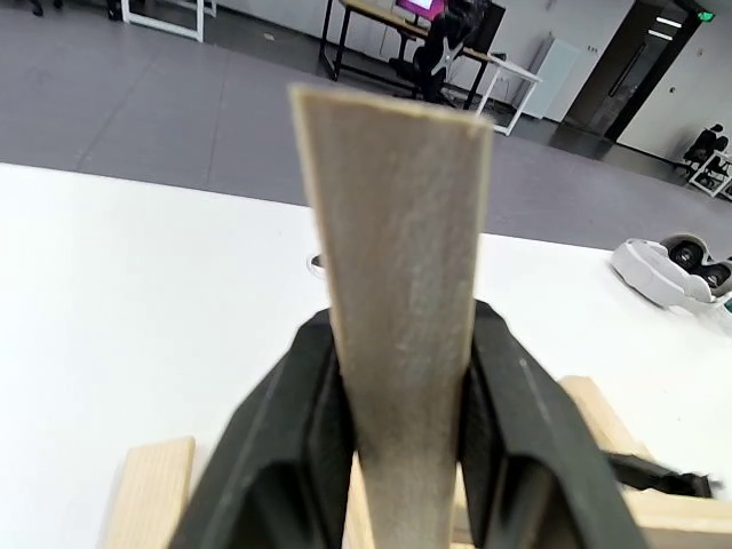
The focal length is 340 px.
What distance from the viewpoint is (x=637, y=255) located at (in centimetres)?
70.2

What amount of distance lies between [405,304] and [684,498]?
7.70 inches

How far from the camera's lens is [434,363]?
6.2cm

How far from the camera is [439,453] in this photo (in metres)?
0.072

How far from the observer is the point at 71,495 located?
0.218 m

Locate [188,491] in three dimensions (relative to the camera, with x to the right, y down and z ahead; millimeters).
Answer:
(-134, 136, 236)

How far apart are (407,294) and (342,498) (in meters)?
0.042

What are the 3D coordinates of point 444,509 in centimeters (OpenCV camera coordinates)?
(1.4, 5.2, 8.3)

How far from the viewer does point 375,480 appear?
0.077 meters

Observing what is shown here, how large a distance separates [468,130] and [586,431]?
49 millimetres

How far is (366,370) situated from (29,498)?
286 millimetres

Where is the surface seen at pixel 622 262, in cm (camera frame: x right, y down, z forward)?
(49.4, -6.2, 72.1)

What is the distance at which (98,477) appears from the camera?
0.755ft

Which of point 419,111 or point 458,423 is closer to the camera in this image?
point 419,111

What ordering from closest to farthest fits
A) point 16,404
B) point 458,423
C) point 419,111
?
point 419,111, point 458,423, point 16,404

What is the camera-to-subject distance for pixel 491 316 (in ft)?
0.234

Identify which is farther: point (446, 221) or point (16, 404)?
point (16, 404)

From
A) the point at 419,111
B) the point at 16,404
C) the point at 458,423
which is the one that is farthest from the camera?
the point at 16,404

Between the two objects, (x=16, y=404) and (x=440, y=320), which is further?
(x=16, y=404)

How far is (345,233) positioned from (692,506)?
0.209m

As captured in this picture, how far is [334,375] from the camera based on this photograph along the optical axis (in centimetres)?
6.3

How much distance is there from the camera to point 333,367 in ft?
0.206
